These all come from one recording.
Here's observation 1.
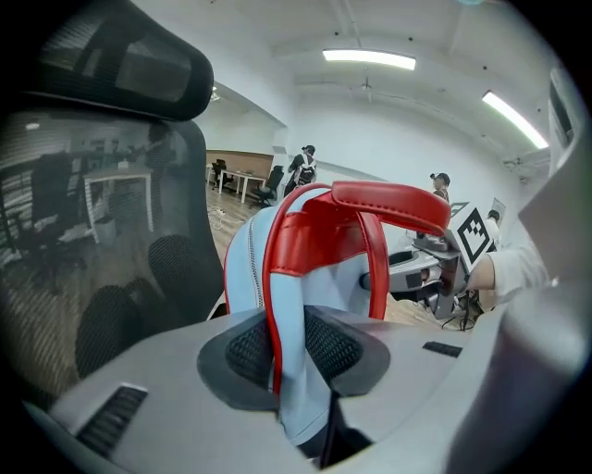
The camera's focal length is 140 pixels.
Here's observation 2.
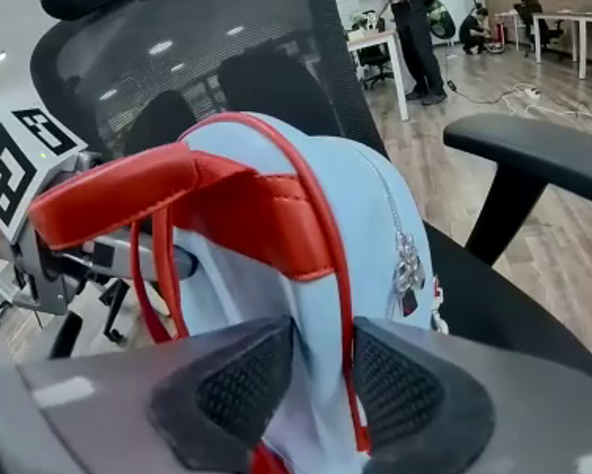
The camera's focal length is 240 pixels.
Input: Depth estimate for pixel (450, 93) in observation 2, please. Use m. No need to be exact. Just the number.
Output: 2.0
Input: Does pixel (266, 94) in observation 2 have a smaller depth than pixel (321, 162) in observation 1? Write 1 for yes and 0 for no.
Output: 1
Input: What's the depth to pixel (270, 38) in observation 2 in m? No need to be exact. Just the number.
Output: 0.3
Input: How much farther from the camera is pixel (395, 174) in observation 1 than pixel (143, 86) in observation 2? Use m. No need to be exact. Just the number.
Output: 2.1
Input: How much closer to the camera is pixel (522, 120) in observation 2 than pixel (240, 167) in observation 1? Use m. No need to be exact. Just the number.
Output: 4.0
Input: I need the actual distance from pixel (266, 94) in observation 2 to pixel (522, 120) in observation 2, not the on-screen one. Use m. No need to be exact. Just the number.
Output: 0.3
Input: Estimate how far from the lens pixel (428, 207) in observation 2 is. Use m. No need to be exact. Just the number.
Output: 1.0
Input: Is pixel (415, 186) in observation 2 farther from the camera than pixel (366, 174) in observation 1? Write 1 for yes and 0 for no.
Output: 0
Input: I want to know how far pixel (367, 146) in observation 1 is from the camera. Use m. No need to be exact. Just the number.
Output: 2.4
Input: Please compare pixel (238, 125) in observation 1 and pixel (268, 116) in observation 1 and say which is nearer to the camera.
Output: pixel (268, 116) in observation 1
